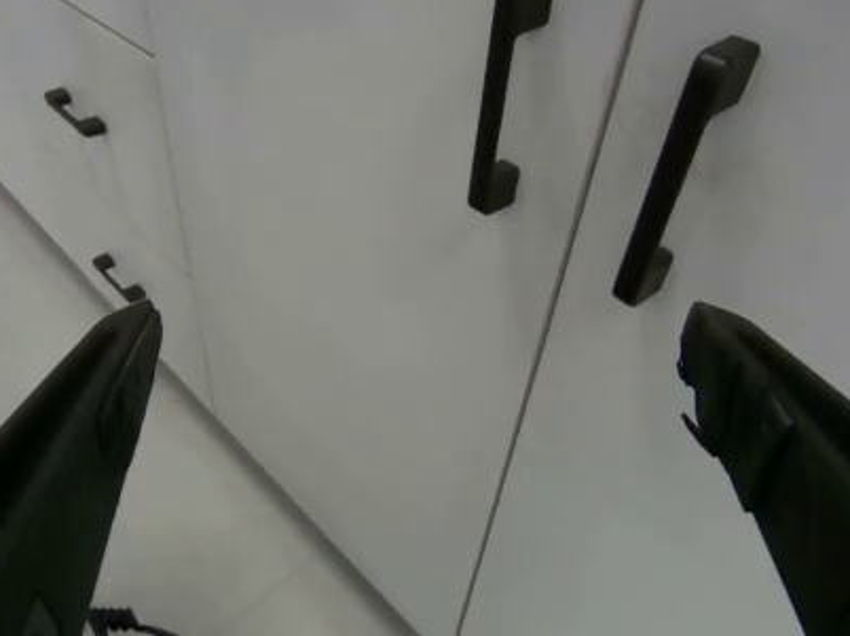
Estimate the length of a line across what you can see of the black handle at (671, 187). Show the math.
Real span ~ 9.8 cm
Edges: (624, 301), (735, 36)
Span in pixels = sqrt((735 - 624)**2 + (301 - 36)**2) = 287 px
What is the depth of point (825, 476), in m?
0.082
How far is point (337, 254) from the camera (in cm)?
47.5
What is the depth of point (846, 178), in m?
0.207
